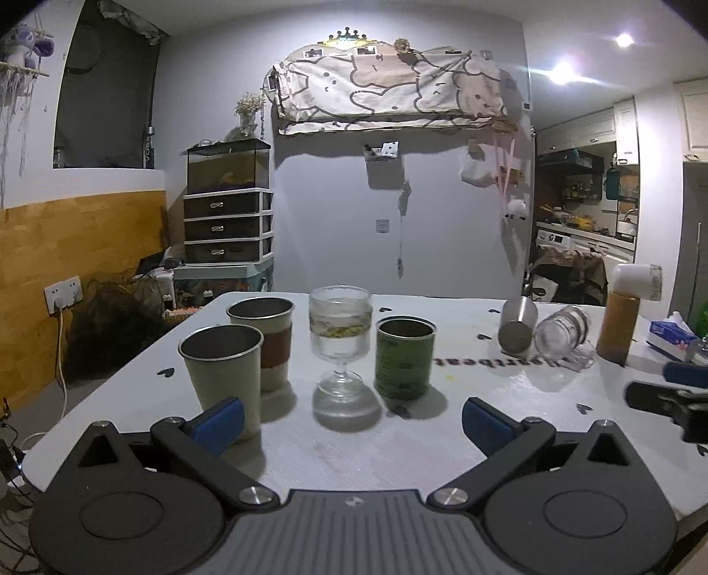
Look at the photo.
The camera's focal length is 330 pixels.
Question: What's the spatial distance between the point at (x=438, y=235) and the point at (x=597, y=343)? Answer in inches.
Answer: 36.3

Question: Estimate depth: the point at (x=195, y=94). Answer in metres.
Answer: 1.132

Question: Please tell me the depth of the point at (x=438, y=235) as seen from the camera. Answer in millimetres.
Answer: 1320

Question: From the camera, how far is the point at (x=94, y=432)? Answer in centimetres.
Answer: 7.1

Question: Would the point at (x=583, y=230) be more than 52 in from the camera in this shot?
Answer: yes

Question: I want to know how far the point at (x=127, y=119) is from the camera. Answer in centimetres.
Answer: 99.7

